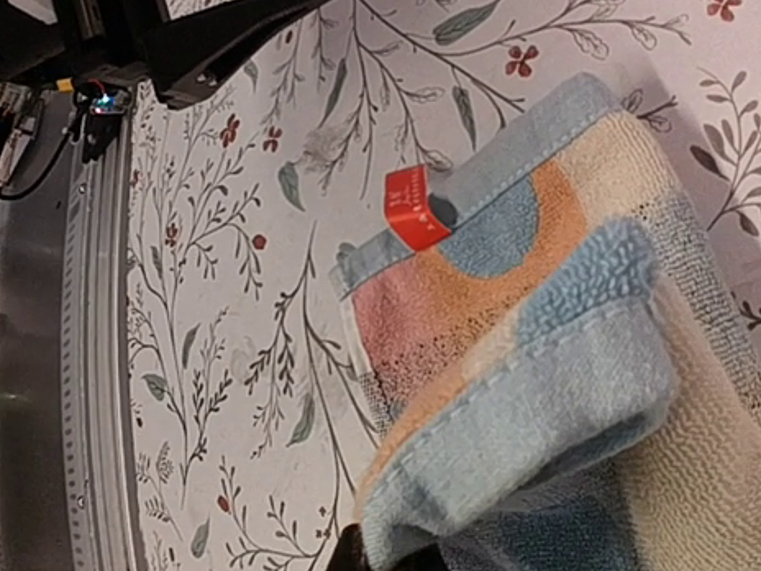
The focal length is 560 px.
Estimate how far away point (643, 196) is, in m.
0.131
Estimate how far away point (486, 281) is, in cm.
16.8
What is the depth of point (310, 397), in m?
0.227
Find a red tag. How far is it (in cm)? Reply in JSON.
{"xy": [407, 212], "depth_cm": 18.3}
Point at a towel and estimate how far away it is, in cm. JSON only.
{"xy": [591, 450], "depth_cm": 8.7}
